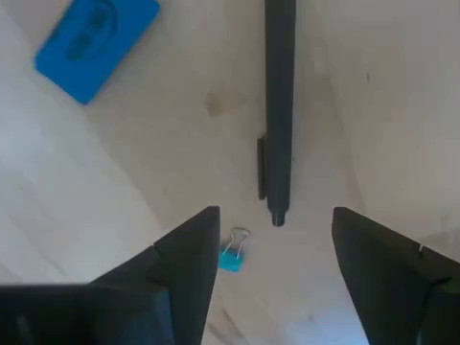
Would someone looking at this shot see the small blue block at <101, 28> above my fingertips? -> yes
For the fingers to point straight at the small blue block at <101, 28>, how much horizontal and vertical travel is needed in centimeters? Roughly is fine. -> 6 cm left, 6 cm up
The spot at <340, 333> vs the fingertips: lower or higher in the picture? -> lower
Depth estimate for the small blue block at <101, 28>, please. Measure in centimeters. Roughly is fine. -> 10 cm
